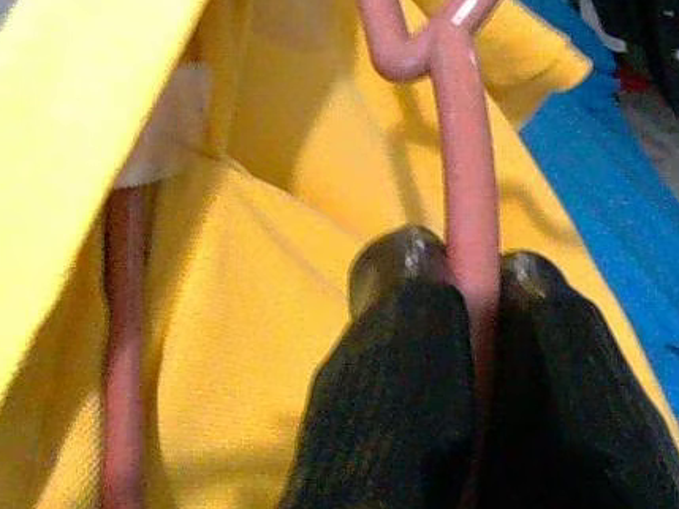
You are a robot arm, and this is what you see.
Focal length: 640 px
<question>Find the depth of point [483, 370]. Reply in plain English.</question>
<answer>It's 3.1 inches away.</answer>
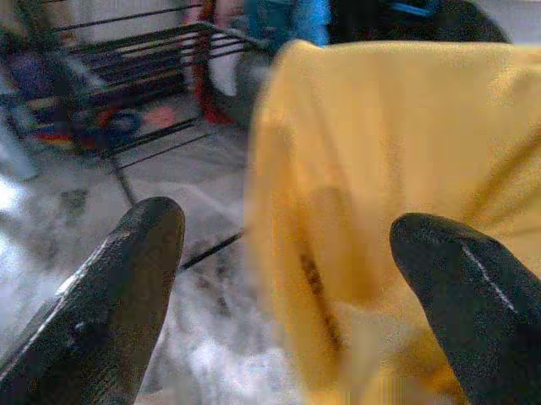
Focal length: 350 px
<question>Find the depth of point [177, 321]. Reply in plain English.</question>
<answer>It's 33.9 inches away.</answer>
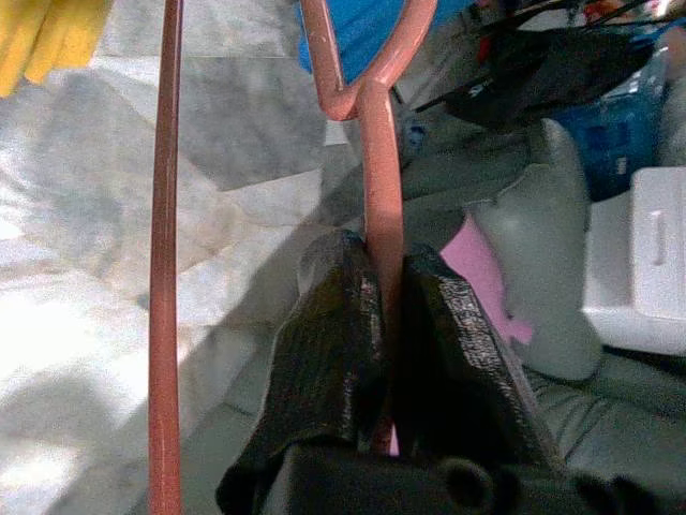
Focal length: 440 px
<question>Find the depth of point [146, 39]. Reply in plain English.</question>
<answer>It's 33.7 inches away.</answer>
